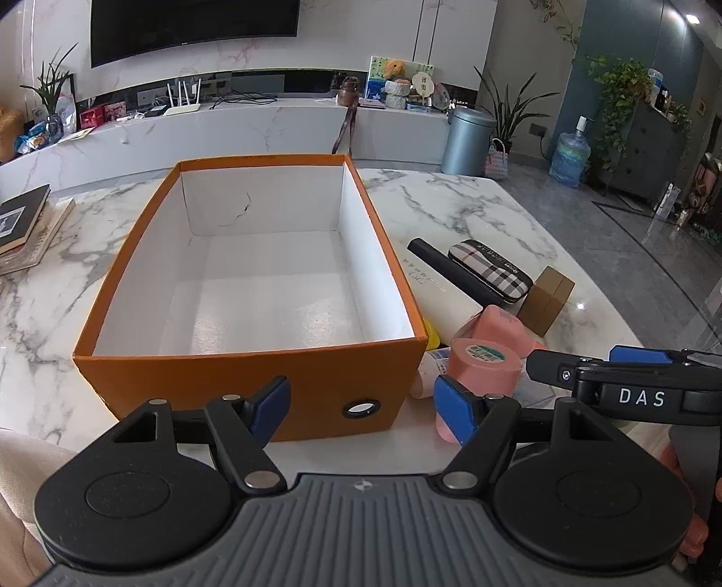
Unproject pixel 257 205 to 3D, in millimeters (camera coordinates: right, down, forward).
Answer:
(-133, -123, 409)

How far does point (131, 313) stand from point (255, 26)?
176.5 cm

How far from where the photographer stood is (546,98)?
6.146 ft

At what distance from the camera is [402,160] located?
6.022ft

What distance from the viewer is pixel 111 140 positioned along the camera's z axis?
1.28 m

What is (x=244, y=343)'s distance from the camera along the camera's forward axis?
310 millimetres

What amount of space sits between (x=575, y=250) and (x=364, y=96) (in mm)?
1442

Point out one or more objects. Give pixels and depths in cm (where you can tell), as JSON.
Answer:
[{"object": "orange box", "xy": [253, 289], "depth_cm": 36.3}, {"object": "yellow roll", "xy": [432, 337]}]

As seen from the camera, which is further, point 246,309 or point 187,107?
point 187,107

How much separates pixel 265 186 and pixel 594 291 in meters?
0.53

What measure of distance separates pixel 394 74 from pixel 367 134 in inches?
16.66

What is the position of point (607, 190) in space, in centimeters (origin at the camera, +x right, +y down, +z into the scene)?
(213.8, -96.5, 224.7)

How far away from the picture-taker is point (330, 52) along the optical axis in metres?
1.50

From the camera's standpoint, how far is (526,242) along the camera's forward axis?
1.755 ft

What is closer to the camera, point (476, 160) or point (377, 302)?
point (377, 302)

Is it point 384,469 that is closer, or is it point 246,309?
point 384,469

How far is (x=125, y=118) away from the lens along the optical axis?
4.420 feet

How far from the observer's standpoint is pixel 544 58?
1.64 m
